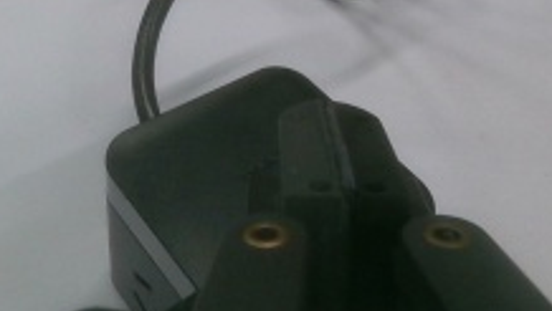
camera to the spot at pixel [431, 266] distance pls
(in centimeters) No need to be exact. Answer in a sentence.
Answer:
The range from the camera to the spot at pixel [431, 266] is 7 centimetres.
distance from the spot at pixel [300, 203] to the spot at pixel [125, 286], in centimeters? No need to be exact. Answer in a sentence.
Answer:
The spot at pixel [125, 286] lies at a distance from the spot at pixel [300, 203] of about 9 centimetres.
What is the depth value of the spot at pixel [373, 31], in centimeters? No need to be exact. Answer in a sentence.
Answer:
The camera is separated from the spot at pixel [373, 31] by 26 centimetres.
Which sits further from the lens, the spot at pixel [300, 203] or the spot at pixel [125, 286]? Answer in a sentence.
Answer:
From the camera's viewpoint, the farther of the spot at pixel [125, 286] and the spot at pixel [300, 203] is the spot at pixel [125, 286].
Can you tell how far the spot at pixel [376, 190] is from the camera, in centimeters? No need to be exact. Answer in a sentence.
Answer:
The distance between the lens and the spot at pixel [376, 190] is 8 centimetres.
What is the depth value of the spot at pixel [143, 79], in centimeters? No need to be exact. Answer in a sentence.
Answer:
The image puts the spot at pixel [143, 79] at a depth of 17 centimetres.
